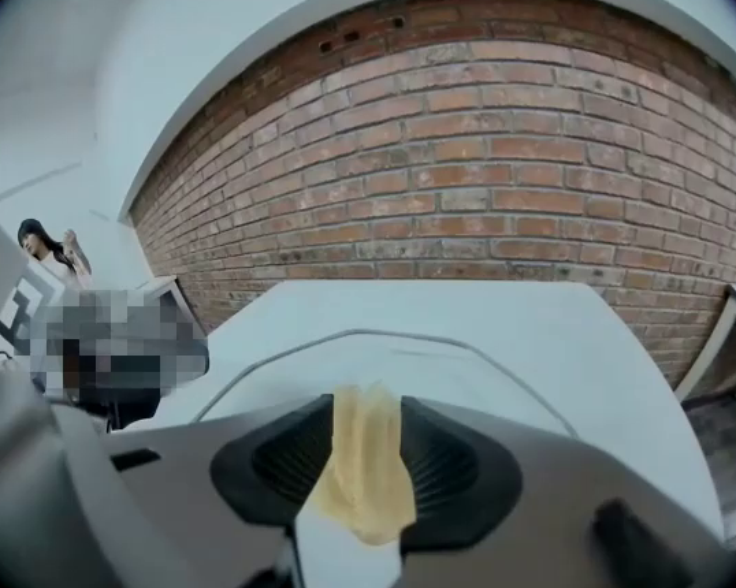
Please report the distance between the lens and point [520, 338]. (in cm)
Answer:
Roughly 26.3 cm.
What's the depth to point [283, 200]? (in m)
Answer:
Roughly 0.628 m.
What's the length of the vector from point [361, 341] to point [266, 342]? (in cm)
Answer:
Roughly 18.4 cm.
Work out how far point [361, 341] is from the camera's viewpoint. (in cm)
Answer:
Roughly 32.5 cm.
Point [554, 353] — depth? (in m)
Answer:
Roughly 0.222 m.
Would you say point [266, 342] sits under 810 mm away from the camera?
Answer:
Yes.
